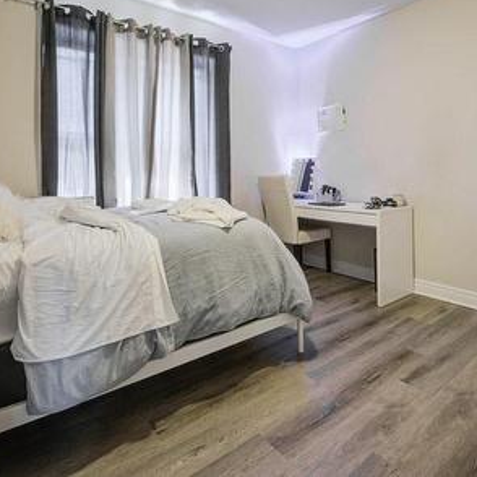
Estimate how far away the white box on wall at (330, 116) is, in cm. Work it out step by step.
Opposite edges: (317, 117), (347, 117)
Real size ~ 31.2 cm
Size in pixels = 347 - 317 = 30 px
Focal length ~ 370 px
Depth = focal length * real size / size in pixels = 370 * 31.2 / 30 = 384.8 cm
